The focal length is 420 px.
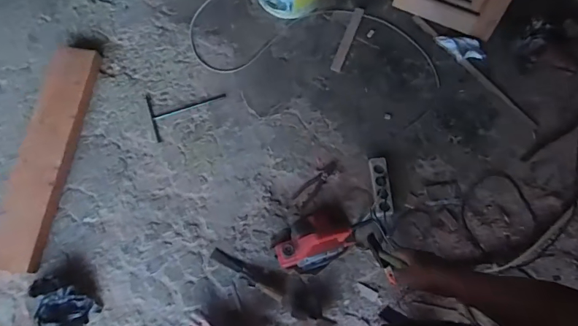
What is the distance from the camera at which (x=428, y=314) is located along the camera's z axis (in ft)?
4.393

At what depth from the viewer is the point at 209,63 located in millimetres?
1609

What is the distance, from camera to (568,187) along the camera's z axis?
1441mm

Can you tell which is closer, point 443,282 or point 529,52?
point 443,282

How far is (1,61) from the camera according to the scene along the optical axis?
159.9cm

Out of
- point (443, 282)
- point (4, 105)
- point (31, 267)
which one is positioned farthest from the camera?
point (4, 105)

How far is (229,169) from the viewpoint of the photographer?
1.489 metres

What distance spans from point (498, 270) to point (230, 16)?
4.387ft

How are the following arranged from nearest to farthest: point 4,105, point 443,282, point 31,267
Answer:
point 443,282 < point 31,267 < point 4,105

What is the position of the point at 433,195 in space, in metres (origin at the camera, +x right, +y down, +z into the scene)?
(0.506, 0.113, 1.449)

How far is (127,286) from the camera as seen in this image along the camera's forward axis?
4.505ft

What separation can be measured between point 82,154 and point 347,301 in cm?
106.3

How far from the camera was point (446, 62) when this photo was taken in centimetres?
157.9

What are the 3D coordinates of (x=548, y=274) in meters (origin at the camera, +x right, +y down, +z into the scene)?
(0.847, 0.363, 1.355)

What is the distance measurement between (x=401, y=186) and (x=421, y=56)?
51.6 centimetres

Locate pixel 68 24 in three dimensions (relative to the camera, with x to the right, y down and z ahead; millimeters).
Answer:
(-878, -550, 1650)

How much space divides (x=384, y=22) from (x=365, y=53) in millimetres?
156

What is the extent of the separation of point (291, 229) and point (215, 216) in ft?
0.912

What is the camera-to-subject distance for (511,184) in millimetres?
1459

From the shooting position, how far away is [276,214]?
1.440m

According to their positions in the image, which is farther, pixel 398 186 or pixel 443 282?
pixel 398 186

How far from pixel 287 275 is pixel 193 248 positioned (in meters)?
0.329

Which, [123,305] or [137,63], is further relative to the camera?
[137,63]
